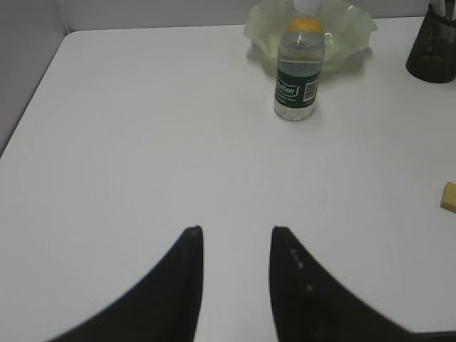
Splitting the picture with one vertical line so the bottle at 301,46 and the yellow eraser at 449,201 land on different sides, which side gets the bottle at 301,46: left or right?

left

To crop this photo so the yellow eraser stays in but the bottle at 301,46 is cut off, which side should I trim from, right or left?

left

Suppose the image is a map with north at the bottom. Is the yellow eraser north of the bottle at 301,46?

yes

After turning the picture upside down, would the bottle at 301,46 end up nearer the bottom edge than the yellow eraser?

yes

